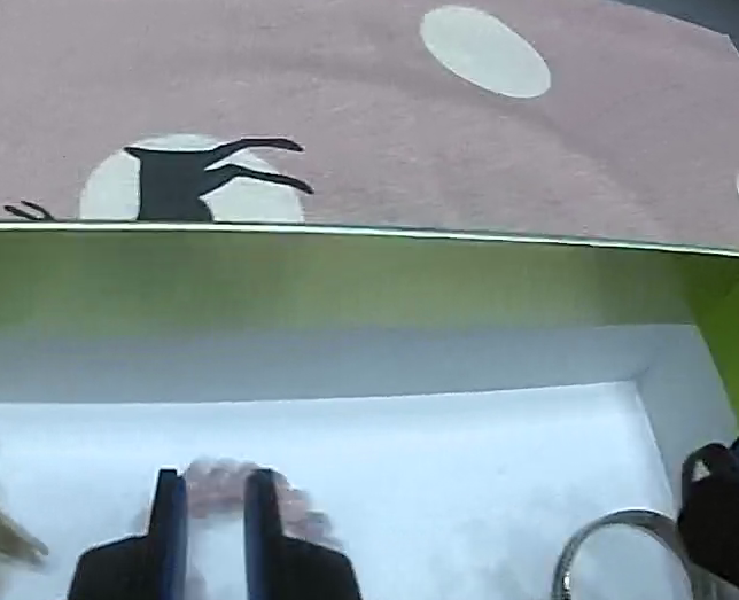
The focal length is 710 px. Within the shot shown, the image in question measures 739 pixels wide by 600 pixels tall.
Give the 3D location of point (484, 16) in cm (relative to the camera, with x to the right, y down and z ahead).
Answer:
(6.8, -15.2, 35.9)

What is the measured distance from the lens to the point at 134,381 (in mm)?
164

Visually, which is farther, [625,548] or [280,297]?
[625,548]

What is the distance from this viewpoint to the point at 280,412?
188 mm

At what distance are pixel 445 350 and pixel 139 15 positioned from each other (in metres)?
0.196

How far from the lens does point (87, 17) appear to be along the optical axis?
262 mm

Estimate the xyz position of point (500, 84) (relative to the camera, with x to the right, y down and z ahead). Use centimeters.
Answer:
(6.6, -10.2, 32.5)

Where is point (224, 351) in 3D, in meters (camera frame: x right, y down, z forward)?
(-0.033, 0.012, 0.160)

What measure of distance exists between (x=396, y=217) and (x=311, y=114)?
5.6cm

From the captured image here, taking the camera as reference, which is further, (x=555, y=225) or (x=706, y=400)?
(x=555, y=225)

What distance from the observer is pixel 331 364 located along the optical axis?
177 mm

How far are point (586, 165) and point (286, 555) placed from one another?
261 millimetres

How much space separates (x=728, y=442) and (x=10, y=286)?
0.664 feet

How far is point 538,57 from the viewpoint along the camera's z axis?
35.4 centimetres

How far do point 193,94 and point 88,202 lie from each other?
0.067 metres

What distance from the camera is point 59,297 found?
5.12 inches

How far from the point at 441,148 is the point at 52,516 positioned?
0.202 metres

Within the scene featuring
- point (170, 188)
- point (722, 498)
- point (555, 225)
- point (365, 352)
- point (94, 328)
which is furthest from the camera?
point (555, 225)

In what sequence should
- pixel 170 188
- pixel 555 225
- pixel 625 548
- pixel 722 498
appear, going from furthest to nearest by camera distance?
1. pixel 555 225
2. pixel 170 188
3. pixel 625 548
4. pixel 722 498

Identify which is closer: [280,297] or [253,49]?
[280,297]

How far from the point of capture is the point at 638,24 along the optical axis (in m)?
0.423

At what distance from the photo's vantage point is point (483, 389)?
0.213 metres

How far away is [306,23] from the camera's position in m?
0.303
